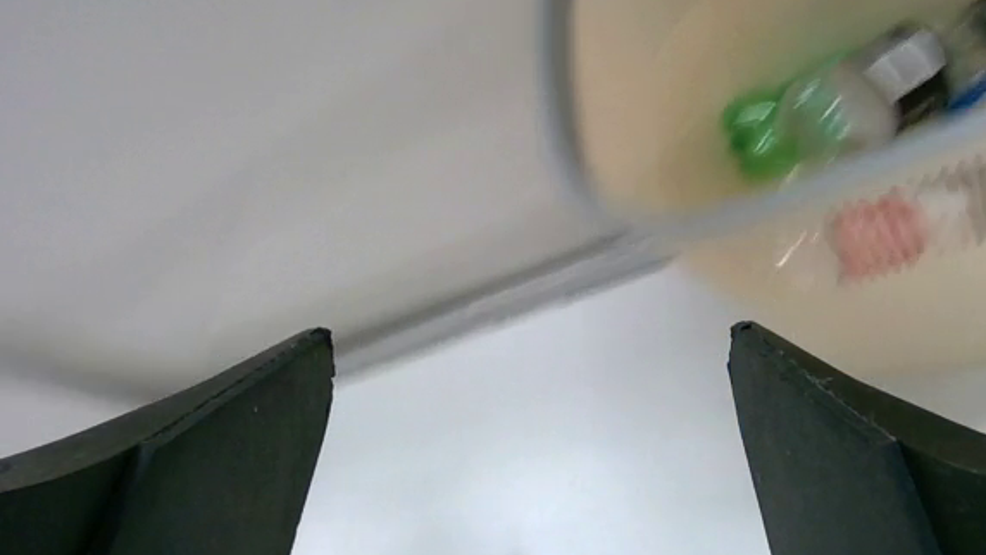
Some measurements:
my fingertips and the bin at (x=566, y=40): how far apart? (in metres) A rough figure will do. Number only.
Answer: 0.23
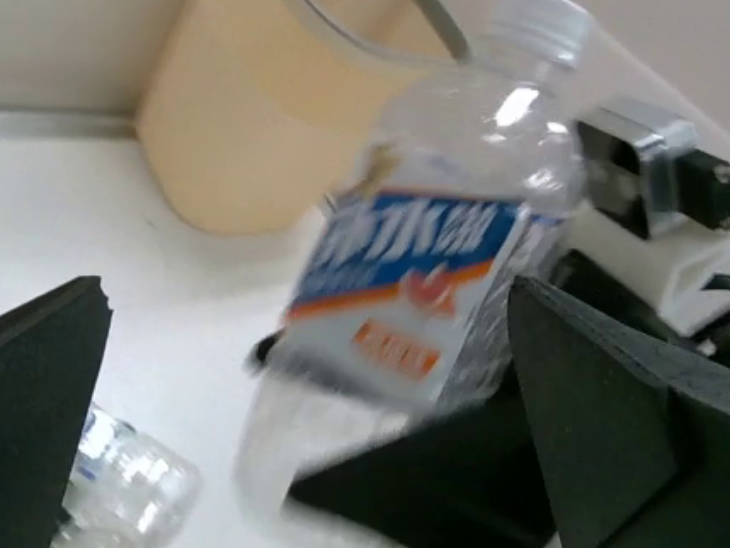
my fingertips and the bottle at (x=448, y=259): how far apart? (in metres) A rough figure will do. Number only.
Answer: 0.06
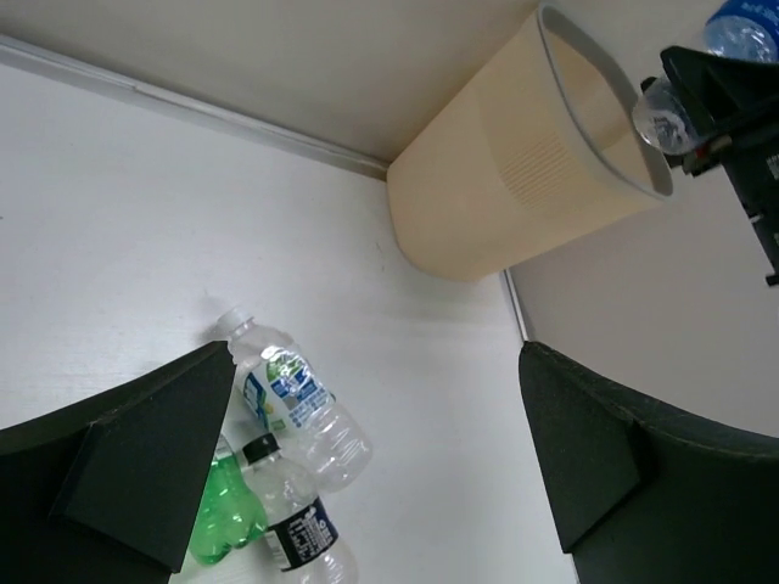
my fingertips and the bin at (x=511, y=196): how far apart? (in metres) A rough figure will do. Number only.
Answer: 0.45
